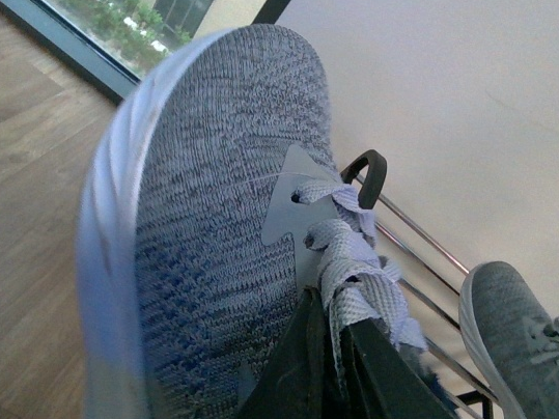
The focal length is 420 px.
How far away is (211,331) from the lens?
101 millimetres

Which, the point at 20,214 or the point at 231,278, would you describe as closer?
the point at 231,278

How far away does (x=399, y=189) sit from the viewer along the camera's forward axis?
0.584 metres

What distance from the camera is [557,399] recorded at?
326 mm

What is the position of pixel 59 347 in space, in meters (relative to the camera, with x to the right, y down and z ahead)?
(-0.329, 0.207, 0.619)

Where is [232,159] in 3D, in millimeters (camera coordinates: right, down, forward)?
(-14, -15, 125)

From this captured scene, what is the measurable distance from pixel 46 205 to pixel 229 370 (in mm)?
794

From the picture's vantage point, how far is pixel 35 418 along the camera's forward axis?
55.2 cm

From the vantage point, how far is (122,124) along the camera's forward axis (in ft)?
0.412

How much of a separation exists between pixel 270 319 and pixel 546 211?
1.844 feet

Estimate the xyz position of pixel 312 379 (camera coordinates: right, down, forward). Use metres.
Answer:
(0.005, 0.027, 0.066)

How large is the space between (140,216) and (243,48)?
7.1cm

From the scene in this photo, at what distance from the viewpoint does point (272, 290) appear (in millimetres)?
105

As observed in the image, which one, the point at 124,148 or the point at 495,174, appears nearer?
the point at 124,148

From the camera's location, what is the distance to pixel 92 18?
3.596ft

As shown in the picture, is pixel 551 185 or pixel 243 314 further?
pixel 551 185

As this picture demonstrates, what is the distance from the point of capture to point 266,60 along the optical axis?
14.8cm

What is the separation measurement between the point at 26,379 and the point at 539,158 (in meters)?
0.739

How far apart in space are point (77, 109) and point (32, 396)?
2.181 ft

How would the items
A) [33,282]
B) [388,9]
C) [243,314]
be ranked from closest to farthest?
[243,314]
[388,9]
[33,282]

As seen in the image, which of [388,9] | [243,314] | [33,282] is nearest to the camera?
[243,314]

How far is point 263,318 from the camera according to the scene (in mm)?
101

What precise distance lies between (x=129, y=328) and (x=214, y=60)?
88 mm
